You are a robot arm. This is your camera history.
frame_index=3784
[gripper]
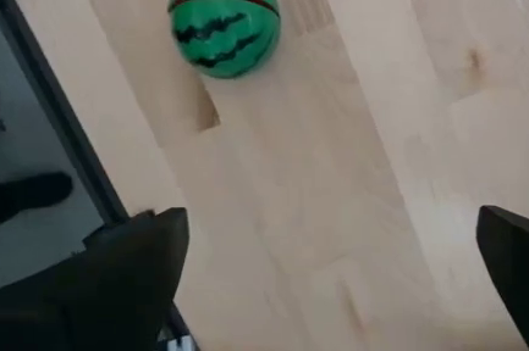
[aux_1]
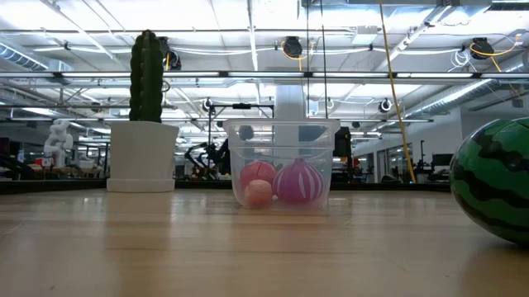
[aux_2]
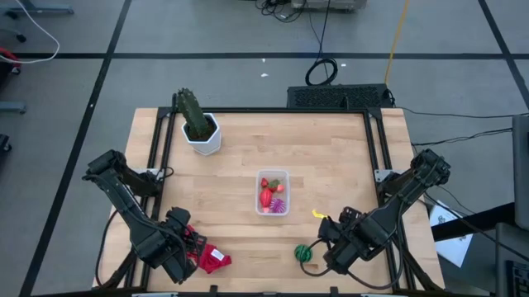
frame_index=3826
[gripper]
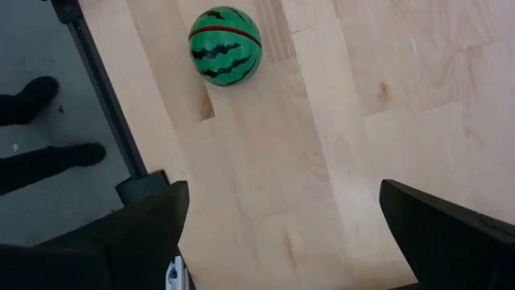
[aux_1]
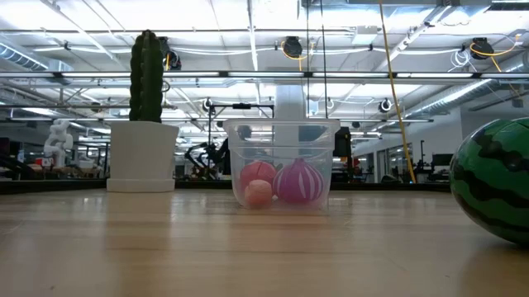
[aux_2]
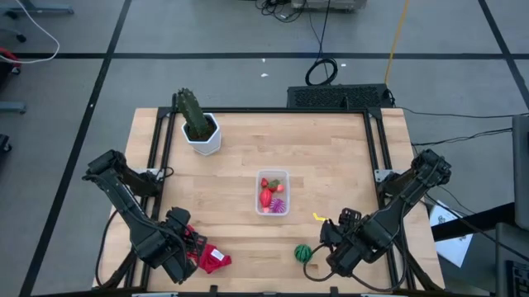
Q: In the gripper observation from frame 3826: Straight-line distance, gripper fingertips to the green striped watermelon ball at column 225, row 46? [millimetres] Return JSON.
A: {"estimate_mm": 130}
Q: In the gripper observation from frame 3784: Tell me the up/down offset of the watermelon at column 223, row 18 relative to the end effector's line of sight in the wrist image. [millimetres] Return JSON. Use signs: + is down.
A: {"down_mm": -51}
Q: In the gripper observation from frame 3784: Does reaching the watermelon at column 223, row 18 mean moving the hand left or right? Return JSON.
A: {"estimate": "left"}
